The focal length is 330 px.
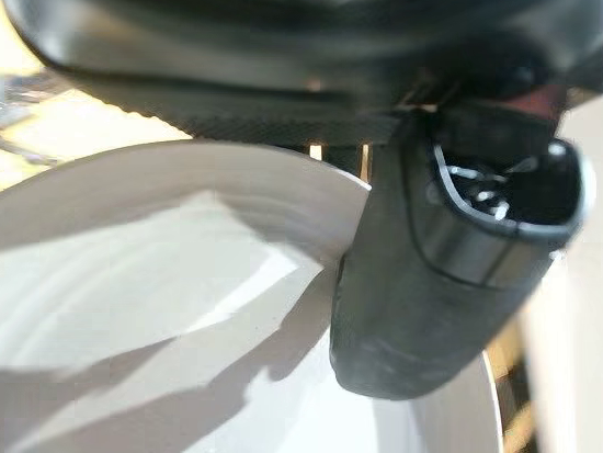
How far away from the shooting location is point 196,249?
105 mm

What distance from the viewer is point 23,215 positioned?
88 millimetres

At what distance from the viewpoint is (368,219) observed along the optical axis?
62 mm

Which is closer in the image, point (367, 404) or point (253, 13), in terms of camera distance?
point (253, 13)

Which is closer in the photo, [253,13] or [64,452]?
[253,13]

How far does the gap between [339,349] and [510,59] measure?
0.073 meters

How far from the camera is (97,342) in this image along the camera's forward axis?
0.095 m

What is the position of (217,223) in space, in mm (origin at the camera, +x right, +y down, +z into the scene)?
(-25, -1, 105)

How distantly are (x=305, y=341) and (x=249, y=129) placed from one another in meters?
0.072

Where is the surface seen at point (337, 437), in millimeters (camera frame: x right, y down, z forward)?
(12, 70, 108)

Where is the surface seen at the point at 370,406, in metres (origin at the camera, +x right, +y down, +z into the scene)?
(0.024, 0.063, 0.114)

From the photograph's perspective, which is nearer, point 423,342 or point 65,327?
point 423,342

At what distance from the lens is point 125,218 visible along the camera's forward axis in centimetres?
9.8

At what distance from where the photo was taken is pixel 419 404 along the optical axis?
0.383 ft

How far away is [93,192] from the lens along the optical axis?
91mm

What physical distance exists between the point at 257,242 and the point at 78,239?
0.154 feet

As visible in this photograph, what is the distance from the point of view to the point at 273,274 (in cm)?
11.2

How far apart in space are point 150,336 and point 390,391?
0.227 ft

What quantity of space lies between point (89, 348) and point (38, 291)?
0.063 feet

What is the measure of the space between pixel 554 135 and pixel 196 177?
80mm

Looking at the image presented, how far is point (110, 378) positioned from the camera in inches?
3.71
